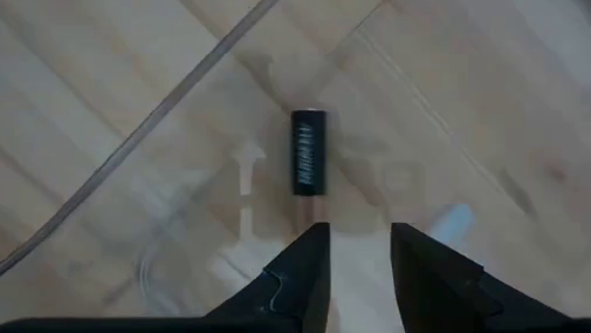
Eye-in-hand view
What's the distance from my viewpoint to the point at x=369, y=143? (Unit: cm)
roughly 15.9 cm
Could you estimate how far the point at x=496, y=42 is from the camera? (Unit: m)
roughly 0.155 m
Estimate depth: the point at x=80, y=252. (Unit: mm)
roughly 164 mm
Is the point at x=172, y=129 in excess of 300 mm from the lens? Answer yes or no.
no
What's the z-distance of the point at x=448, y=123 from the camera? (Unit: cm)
roughly 15.8 cm
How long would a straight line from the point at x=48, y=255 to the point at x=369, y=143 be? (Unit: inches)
roughly 5.6 in
